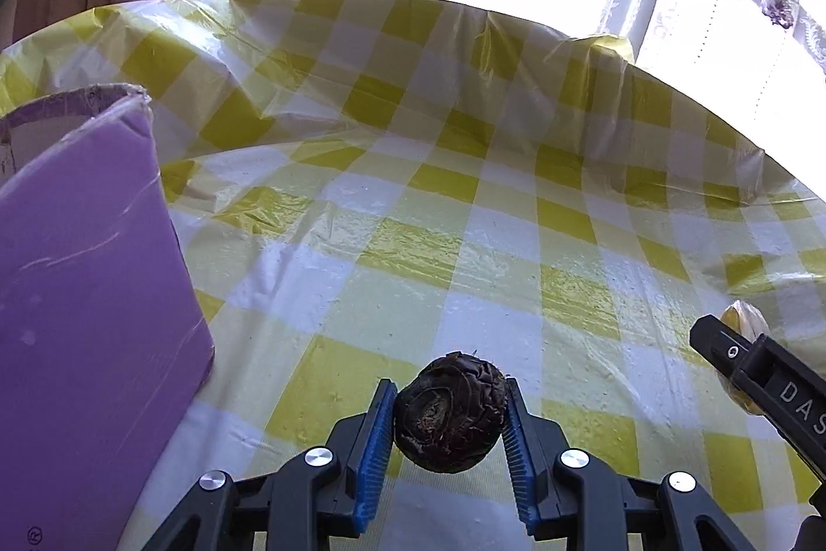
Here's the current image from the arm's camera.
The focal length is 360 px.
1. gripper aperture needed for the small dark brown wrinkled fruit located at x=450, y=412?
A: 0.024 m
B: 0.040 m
B
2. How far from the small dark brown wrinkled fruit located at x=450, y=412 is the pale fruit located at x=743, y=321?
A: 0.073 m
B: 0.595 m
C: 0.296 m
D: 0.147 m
D
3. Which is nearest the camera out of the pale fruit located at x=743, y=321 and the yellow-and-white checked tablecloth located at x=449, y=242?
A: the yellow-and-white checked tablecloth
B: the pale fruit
B
